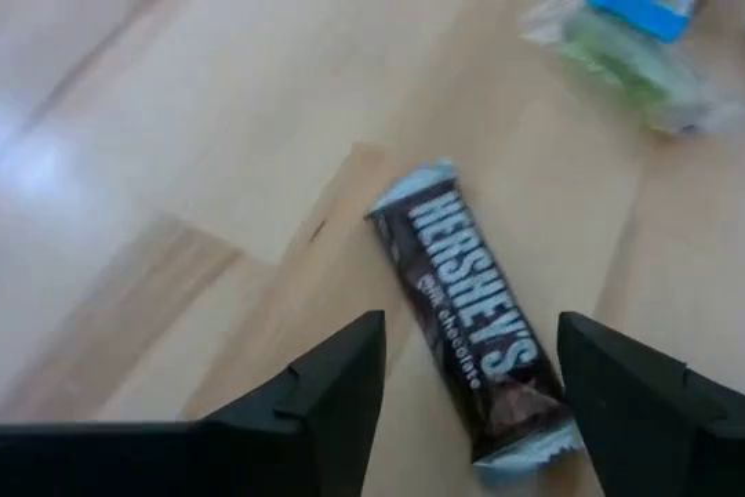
Next: overall length of the dark brown candy bar at column 491, row 359. (Unit: centimeters) Number only.
Answer:
8.3
what is distance of the dark brown candy bar at column 491, row 359 to the camera
(Unit: centimeters) Number only.
Answer:
11.1
Let's figure out how wide the dark brown candy bar at column 491, row 359 is. (Unit: centimeters) Number only.
Answer:
2.5
